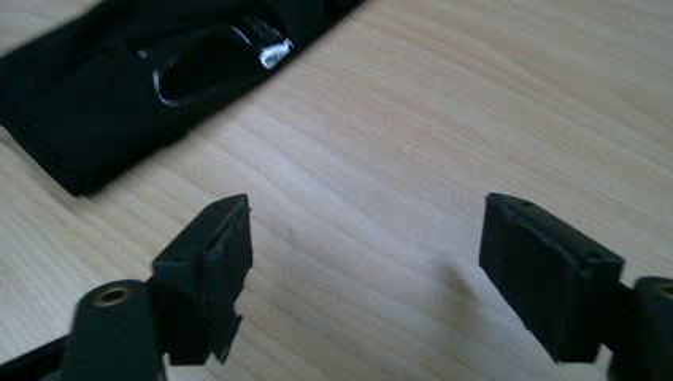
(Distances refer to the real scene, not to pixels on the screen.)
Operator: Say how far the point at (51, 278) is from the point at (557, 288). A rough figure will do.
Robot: ~147mm.
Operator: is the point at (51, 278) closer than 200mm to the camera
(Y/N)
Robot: Y.
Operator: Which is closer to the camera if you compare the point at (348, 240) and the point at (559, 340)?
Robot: The point at (559, 340).
